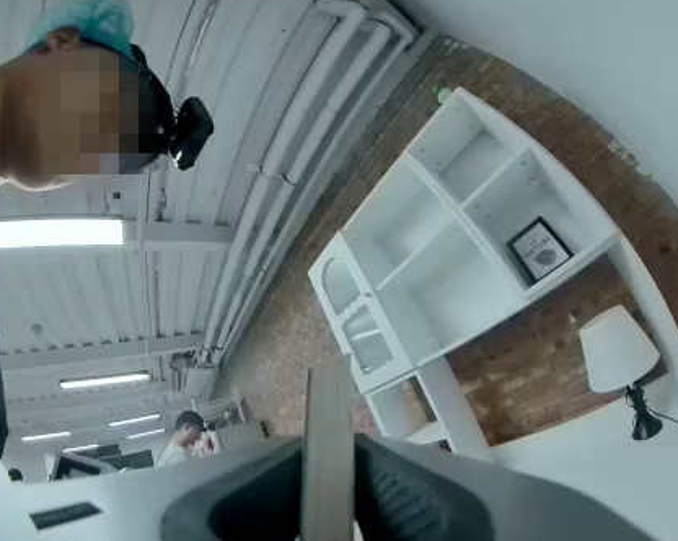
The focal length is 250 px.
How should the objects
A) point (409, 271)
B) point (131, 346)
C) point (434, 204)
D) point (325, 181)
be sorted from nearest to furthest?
point (409, 271)
point (434, 204)
point (325, 181)
point (131, 346)

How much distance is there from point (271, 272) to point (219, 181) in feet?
2.926

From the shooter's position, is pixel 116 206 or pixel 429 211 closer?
pixel 429 211

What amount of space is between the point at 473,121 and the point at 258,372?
2.770 metres

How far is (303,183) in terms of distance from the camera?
160.5cm

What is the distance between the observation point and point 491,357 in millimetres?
855

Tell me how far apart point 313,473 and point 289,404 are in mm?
2278

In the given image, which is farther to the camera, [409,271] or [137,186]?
[137,186]

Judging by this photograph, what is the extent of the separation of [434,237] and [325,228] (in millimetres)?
1028

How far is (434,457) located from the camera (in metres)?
0.070

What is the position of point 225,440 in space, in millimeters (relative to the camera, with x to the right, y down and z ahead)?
(-1200, 1758, 2034)

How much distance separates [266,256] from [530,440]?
2.018 m

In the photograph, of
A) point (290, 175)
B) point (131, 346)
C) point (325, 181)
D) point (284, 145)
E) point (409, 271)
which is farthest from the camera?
point (131, 346)

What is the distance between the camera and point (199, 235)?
1.857m

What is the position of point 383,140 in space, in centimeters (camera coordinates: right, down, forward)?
(25.5, -74.3, 135.5)

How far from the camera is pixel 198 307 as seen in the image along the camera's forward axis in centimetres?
272.5

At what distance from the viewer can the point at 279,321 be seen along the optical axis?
2139 millimetres

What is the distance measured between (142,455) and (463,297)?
17.503 ft

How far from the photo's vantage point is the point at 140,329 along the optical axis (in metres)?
2.537

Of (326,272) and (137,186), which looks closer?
(326,272)

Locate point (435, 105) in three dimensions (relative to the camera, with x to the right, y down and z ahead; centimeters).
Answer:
(48.0, -83.9, 111.3)

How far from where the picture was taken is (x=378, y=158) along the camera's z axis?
1.377 metres

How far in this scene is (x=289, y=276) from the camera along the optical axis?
6.647 feet
